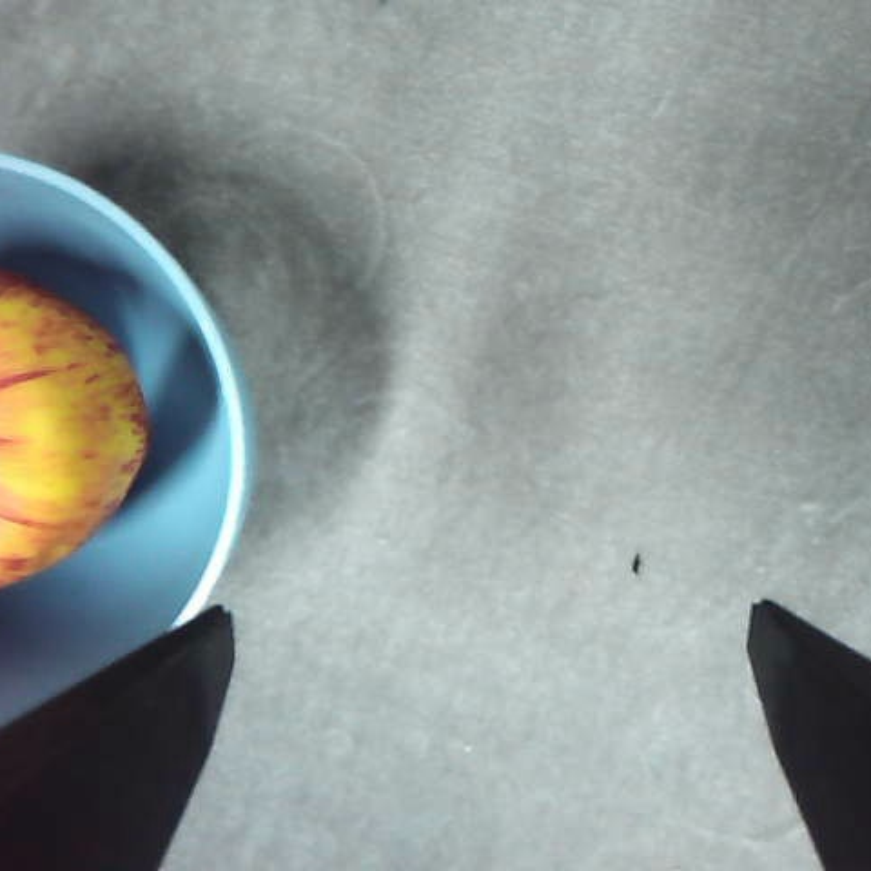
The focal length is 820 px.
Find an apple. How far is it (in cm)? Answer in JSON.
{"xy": [24, 409], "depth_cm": 15.8}
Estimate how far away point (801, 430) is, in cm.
22.2
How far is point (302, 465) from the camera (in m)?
0.222
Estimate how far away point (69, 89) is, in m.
0.218
